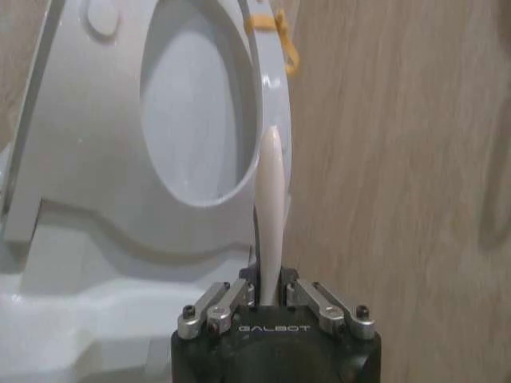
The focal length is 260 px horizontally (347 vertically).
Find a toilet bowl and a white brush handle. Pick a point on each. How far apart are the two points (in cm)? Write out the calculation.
Toilet bowl: pixel (153, 97), depth ≈ 40.8 cm
White brush handle: pixel (270, 183), depth ≈ 17.4 cm
Gap across the image ≈ 20.3 cm
Depth gap = 40.8 - 17.4 = 23.4 cm
Distance = √(gap across the image² + depth gap²) = √(20.3² + 23.4²) = 31.0 cm
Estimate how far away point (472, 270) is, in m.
0.511
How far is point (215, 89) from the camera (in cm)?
48.7
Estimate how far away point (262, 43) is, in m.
0.472
